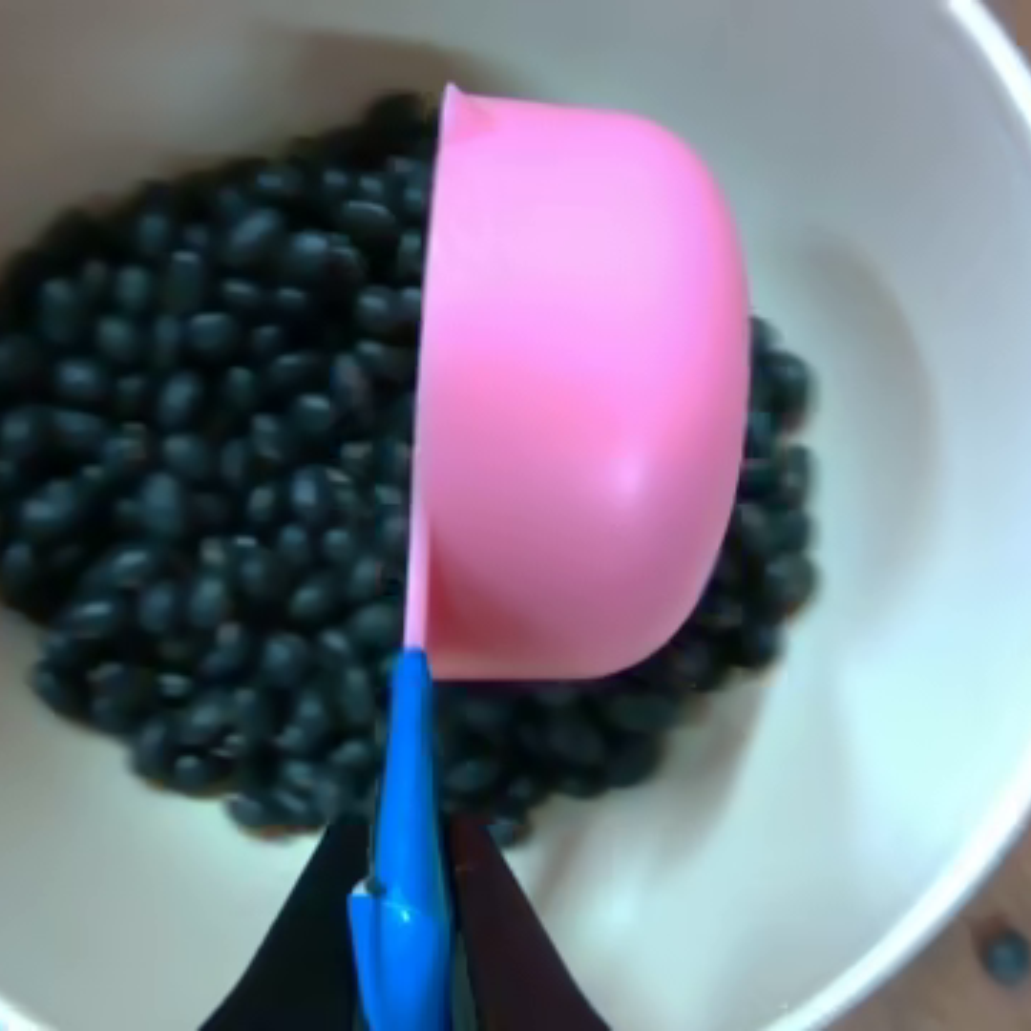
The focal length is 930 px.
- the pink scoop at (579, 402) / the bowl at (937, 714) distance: 0.062 m
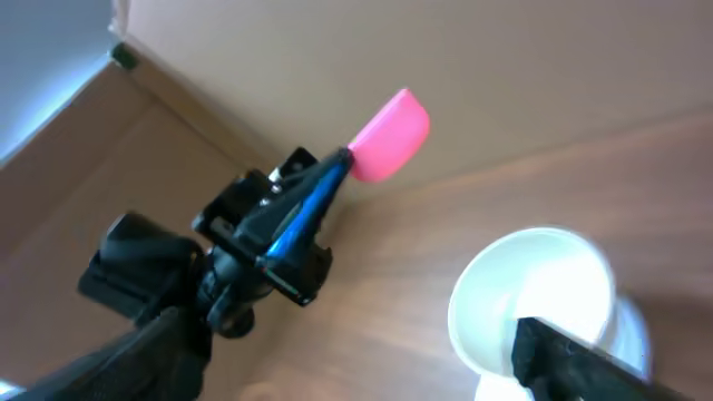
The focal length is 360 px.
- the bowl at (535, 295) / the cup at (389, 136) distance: 0.311 m
